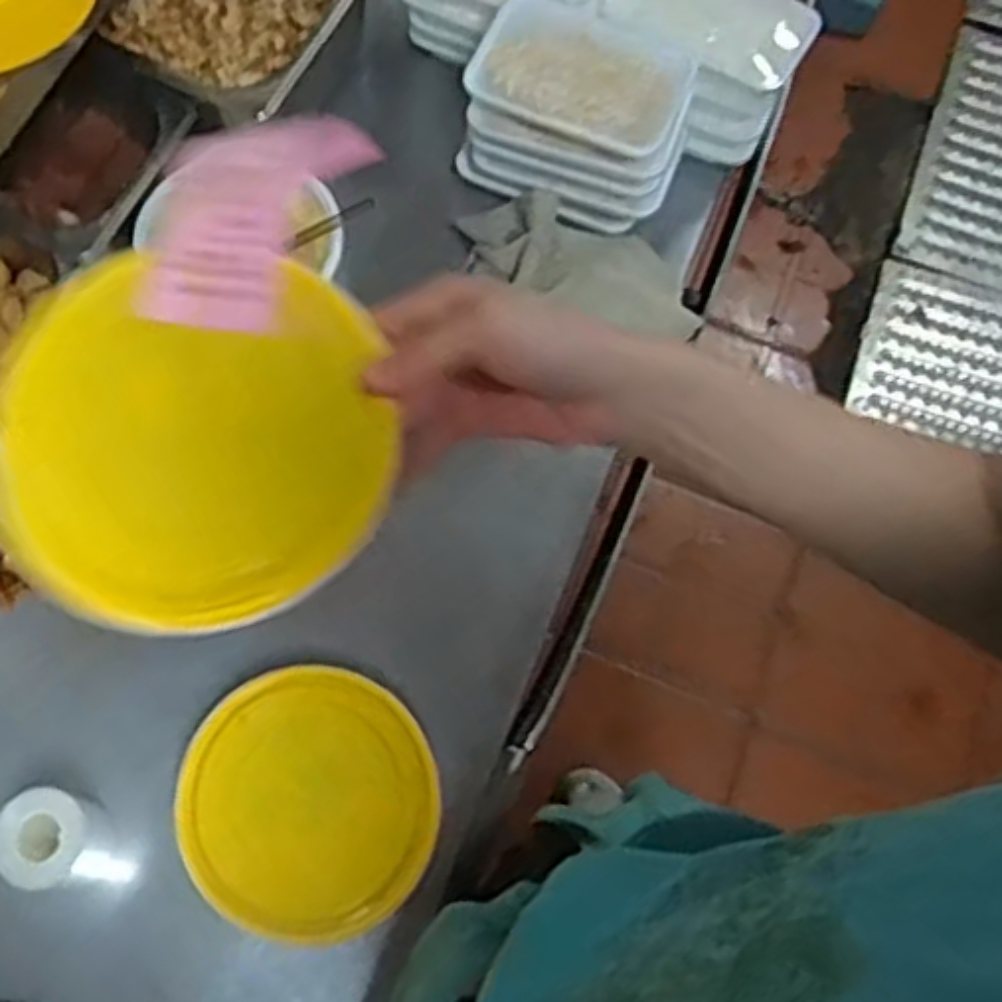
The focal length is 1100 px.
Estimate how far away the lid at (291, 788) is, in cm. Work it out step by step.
Opposite edges: (307, 663), (307, 946)
Physical span ≈ 18.5 cm
Apparent span = 946 - 663 = 283 px
Depth = focal length * physical span / apparent span = 1100 * 18.5 / 283 = 71.9 cm
